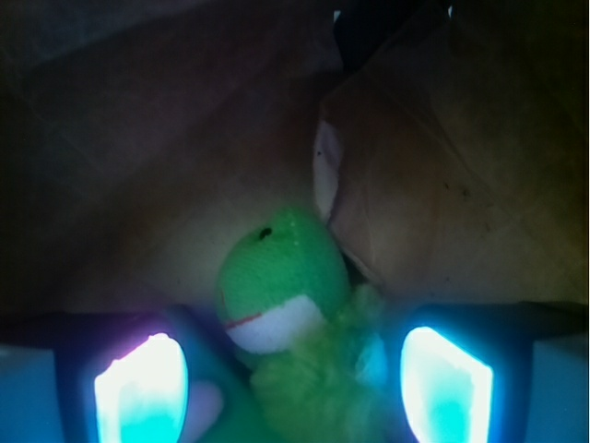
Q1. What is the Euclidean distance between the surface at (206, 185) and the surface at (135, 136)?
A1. Around 2.5 centimetres, point to point.

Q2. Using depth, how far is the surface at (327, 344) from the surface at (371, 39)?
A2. They're about 9.2 centimetres apart.

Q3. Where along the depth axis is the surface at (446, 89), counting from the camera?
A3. 9.3 centimetres, roughly.

